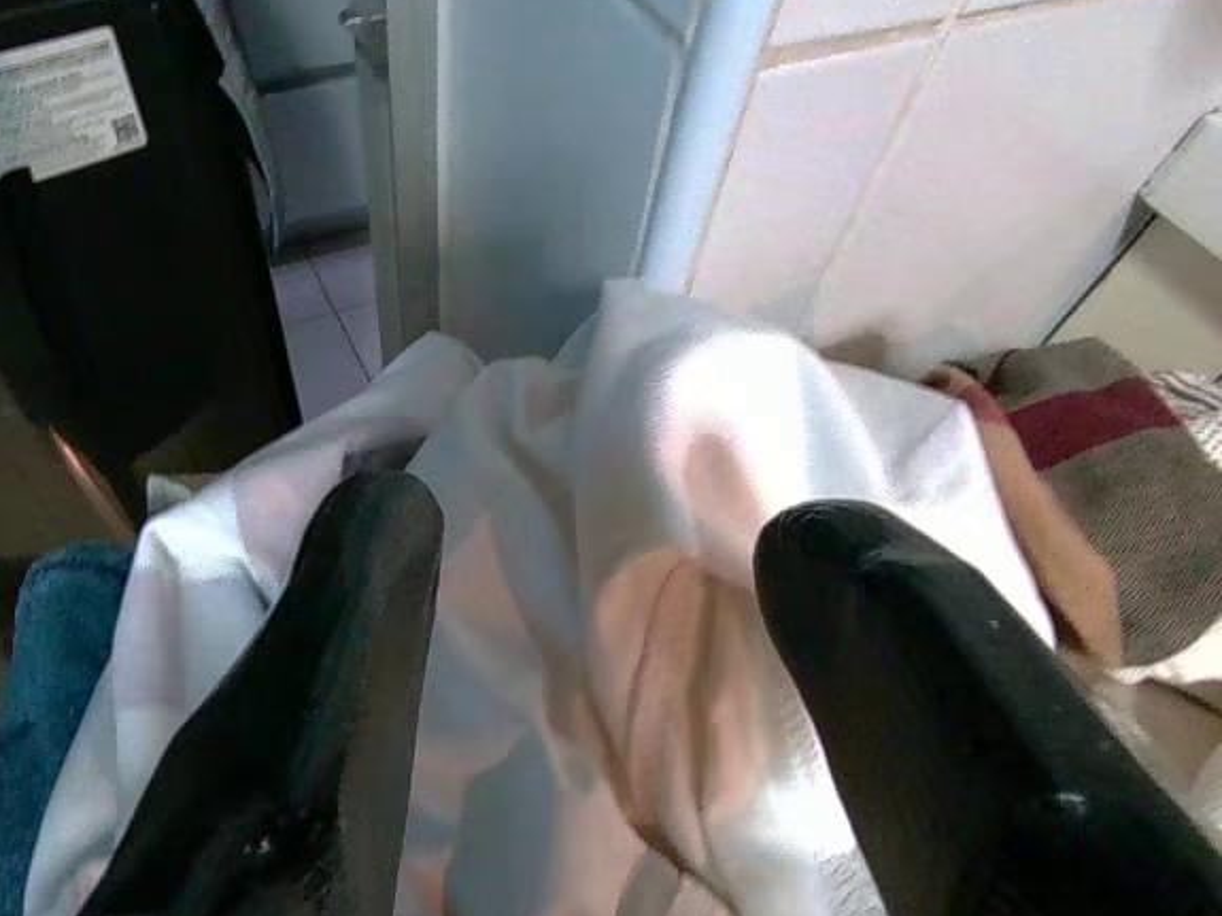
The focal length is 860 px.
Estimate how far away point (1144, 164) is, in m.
0.260
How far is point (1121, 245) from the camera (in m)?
0.289
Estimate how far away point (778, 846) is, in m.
0.126
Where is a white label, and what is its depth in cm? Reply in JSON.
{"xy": [32, 107], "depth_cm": 33.0}
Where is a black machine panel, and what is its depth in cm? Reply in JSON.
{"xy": [64, 381], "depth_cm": 46.3}
